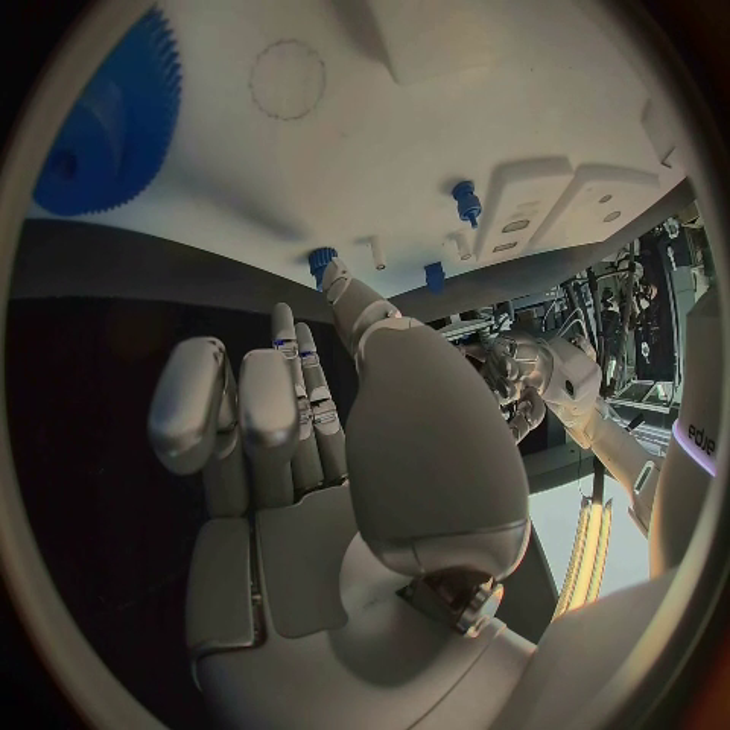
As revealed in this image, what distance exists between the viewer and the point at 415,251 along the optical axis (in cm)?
16.9

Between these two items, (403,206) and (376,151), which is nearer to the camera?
(376,151)

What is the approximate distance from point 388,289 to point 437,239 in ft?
0.355

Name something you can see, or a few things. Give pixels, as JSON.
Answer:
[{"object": "blue gear", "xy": [107, 120]}]

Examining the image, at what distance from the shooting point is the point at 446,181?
9.0 centimetres

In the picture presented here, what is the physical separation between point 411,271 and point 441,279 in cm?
3.4

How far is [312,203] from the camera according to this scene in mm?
91

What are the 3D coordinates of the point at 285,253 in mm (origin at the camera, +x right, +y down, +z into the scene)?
(-51, -61, 127)

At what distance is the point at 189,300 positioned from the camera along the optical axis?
0.472ft

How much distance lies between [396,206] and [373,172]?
1.21 inches

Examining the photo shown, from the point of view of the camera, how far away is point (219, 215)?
76mm

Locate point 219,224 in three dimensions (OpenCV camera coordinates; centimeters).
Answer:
(-7.2, -5.8, 8.1)

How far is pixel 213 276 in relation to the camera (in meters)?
0.130

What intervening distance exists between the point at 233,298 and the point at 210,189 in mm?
131

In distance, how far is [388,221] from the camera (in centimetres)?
12.1

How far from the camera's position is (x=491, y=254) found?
174mm

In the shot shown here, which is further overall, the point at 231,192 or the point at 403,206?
the point at 403,206

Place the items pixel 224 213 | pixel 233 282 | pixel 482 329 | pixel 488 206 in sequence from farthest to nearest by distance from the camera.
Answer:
1. pixel 482 329
2. pixel 233 282
3. pixel 488 206
4. pixel 224 213
